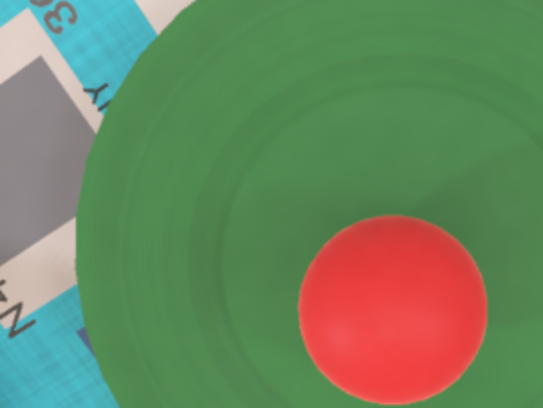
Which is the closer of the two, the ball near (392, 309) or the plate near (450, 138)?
ball
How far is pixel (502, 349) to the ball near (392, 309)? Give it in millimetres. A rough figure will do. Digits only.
85
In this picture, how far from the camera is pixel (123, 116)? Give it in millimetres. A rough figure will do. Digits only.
310
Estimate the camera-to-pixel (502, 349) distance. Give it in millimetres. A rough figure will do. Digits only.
308
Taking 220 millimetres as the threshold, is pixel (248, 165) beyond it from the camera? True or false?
true
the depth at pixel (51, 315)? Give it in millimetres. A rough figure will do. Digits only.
352
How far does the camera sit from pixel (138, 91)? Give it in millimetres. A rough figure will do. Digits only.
307
